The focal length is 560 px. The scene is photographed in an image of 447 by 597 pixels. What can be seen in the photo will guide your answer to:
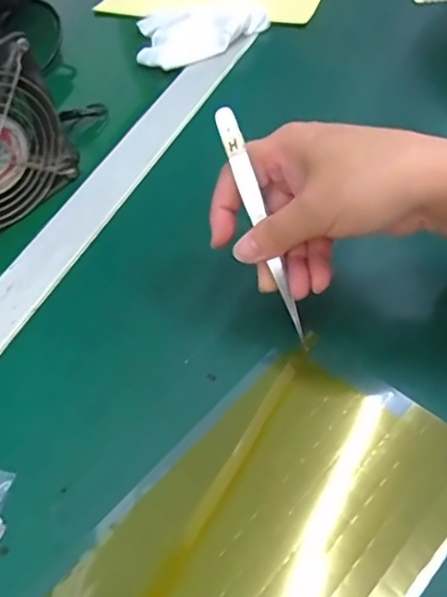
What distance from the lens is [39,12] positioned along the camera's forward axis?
668mm

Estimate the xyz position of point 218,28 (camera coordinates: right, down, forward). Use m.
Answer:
(-0.005, -0.258, 0.536)

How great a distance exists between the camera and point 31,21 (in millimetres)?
671

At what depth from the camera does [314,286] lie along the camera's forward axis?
1.002ft

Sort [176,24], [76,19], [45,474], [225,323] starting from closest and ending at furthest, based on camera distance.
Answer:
1. [45,474]
2. [225,323]
3. [176,24]
4. [76,19]

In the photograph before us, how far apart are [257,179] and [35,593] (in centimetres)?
23.8

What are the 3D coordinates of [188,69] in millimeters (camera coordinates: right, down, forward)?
(-33, -214, 524)

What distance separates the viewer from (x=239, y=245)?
30.0 cm

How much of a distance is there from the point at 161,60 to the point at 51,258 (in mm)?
246

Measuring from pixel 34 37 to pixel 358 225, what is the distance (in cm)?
57.6

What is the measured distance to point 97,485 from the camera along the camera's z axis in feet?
0.982

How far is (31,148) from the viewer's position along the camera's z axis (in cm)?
40.8

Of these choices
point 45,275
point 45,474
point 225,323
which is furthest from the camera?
point 45,275

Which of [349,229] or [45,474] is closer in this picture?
[349,229]

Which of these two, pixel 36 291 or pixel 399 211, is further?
pixel 36 291

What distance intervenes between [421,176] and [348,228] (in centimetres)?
4.0

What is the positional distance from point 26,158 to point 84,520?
259mm

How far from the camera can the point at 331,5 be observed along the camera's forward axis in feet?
1.874

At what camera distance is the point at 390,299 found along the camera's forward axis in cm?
35.7

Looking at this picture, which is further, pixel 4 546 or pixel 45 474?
pixel 45 474

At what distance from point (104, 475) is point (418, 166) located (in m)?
0.225

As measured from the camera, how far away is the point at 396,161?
257 millimetres

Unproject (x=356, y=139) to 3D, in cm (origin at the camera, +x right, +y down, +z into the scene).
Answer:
(6.3, -7.6, 26.7)
